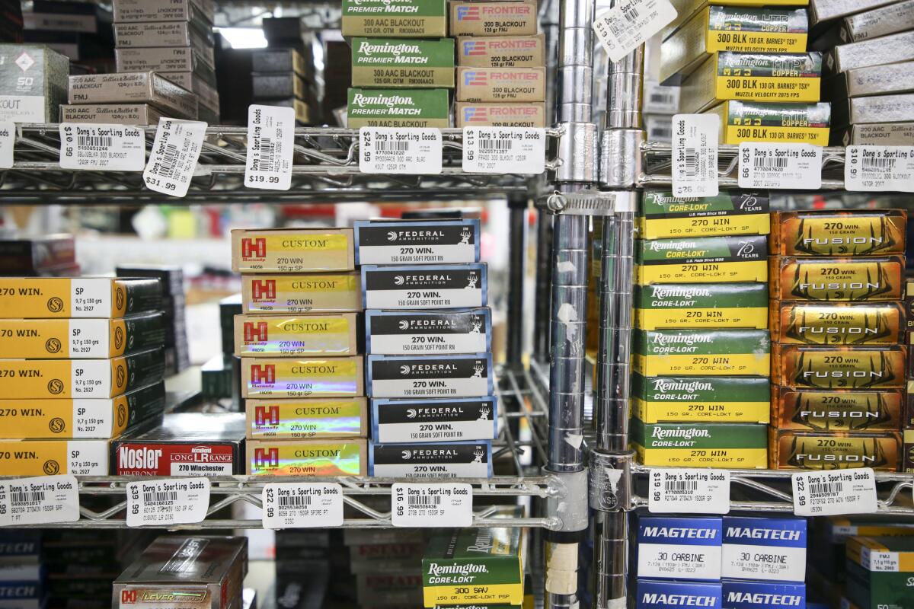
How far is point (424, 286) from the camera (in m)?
0.690
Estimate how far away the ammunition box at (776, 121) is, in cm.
69.4
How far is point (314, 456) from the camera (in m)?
0.693
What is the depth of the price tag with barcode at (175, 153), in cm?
66.9
